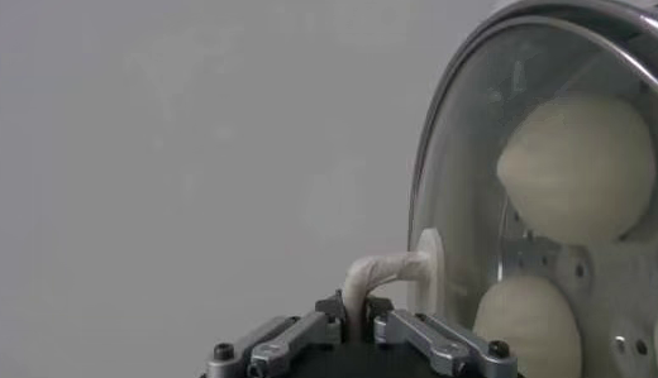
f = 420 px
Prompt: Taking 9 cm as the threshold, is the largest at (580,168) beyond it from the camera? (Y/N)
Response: Y

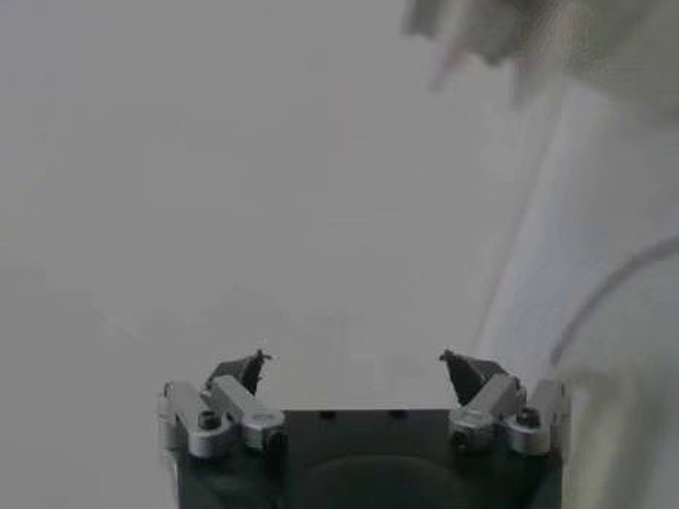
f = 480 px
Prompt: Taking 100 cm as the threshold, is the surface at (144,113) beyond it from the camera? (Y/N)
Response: N

